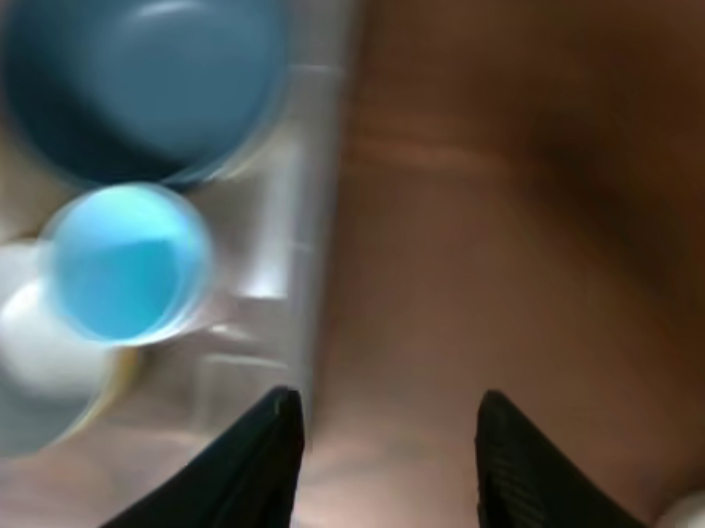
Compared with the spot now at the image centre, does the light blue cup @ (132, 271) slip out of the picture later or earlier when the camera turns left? Later.
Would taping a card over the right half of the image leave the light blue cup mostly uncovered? Yes.
